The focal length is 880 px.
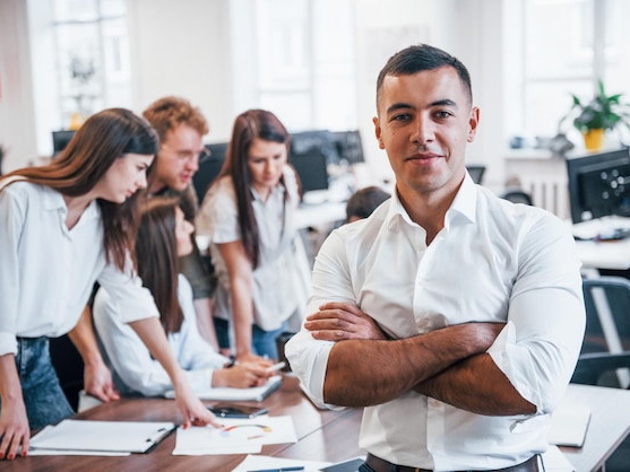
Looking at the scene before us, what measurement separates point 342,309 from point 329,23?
24.1 ft

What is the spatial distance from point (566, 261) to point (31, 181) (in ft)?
4.53

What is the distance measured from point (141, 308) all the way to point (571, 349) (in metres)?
1.38

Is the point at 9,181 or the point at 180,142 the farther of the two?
the point at 180,142

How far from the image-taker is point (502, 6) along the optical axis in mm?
7390

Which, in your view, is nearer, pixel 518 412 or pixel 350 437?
pixel 518 412

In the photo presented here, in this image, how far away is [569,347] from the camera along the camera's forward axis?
142cm

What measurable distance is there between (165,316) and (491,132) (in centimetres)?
533

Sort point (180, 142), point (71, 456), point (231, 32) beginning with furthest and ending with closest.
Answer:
point (231, 32) → point (180, 142) → point (71, 456)

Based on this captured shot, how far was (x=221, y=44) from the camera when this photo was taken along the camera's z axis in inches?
341

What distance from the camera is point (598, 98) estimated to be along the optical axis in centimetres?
674

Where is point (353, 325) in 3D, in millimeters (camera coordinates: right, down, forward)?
(66, 154, 1513)

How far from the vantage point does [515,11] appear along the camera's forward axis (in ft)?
24.9

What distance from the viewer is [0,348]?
216 centimetres

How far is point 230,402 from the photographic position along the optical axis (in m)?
2.50

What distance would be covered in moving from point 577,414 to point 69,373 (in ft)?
5.58

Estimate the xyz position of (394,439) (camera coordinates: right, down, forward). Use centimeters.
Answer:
(13, 34, 149)

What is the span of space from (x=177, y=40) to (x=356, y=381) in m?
7.88

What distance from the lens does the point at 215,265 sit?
11.2 feet

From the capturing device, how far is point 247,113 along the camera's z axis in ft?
10.9

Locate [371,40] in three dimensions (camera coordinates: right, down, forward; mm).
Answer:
(490, -1700, 7645)

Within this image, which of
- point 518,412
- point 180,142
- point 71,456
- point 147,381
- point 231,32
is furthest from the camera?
point 231,32

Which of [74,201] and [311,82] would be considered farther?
[311,82]
